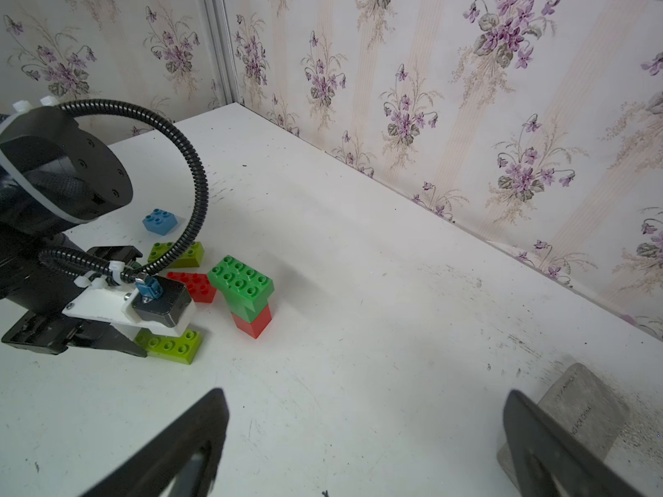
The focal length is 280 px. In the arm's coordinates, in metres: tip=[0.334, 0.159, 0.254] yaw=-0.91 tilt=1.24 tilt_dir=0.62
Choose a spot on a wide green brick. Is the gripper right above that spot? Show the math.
Wide green brick: pixel (177, 349)
Going straight down, the gripper lands at: (329, 492)
Offset right in the picture ≈ -0.187 m
Offset up in the picture ≈ 0.113 m
Picture right, in the arm's axes = (cos(yaw), sin(yaw)) = (cos(-0.91), sin(-0.91)) = (0.614, -0.790)
Picture up, in the arm's axes = (-sin(yaw), cos(yaw)) = (0.790, 0.614)
Move = offset right × picture right + offset up × picture up = -0.187 × (0.614, -0.790) + 0.113 × (0.790, 0.614) = (-0.026, 0.217) m
Goal = tip + move = (0.334, 0.159) + (-0.026, 0.217) = (0.308, 0.376) m
Distance to move = √((-0.026)² + 0.217²) = 0.219 m
Lined up (within 0.02 m)? 0.219 ≥ 0.02, so no
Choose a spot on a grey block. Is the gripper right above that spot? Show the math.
Grey block: pixel (580, 401)
Going straight down, the gripper lands at: (329, 492)
Offset right in the picture ≈ 0.280 m
Offset up in the picture ≈ 0.079 m
Picture right, in the arm's axes = (cos(yaw), sin(yaw)) = (cos(-0.91), sin(-0.91)) = (0.614, -0.790)
Picture up, in the arm's axes = (-sin(yaw), cos(yaw)) = (0.790, 0.614)
Move = offset right × picture right + offset up × picture up = 0.280 × (0.614, -0.790) + 0.079 × (0.790, 0.614) = (0.234, -0.173) m
Goal = tip + move = (0.334, 0.159) + (0.234, -0.173) = (0.568, -0.014) m
Distance to move = √(0.234² + (-0.173)²) = 0.291 m
Lined up (within 0.02 m)? 0.291 ≥ 0.02, so no
